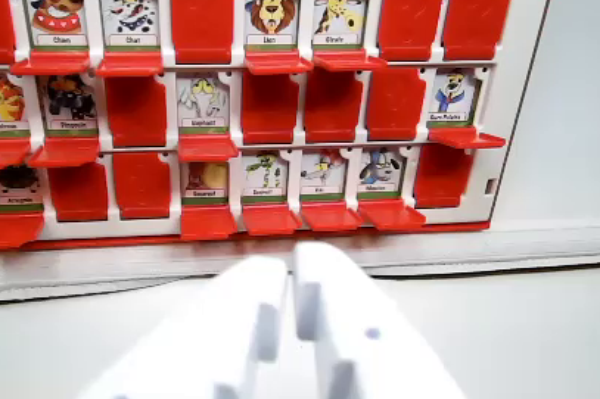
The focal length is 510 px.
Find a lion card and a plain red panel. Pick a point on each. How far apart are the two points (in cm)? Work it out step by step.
Lion card: pixel (270, 13), depth ~ 23.5 cm
Plain red panel: pixel (201, 18), depth ~ 22.8 cm
Gap in the image plane ~ 3.2 cm
Depth gap = 23.5 - 22.8 = 0.7 cm
Straight-line distance = sqrt(gap in the image plane**2 + depth gap**2) = sqrt(3.2**2 + 0.7**2) = 3.3 cm
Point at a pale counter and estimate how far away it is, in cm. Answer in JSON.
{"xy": [585, 361], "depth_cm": 28.7}
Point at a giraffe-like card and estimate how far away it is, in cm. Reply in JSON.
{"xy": [336, 16], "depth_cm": 23.9}
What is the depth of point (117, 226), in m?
0.269
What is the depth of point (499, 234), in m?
0.302
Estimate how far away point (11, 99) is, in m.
0.240
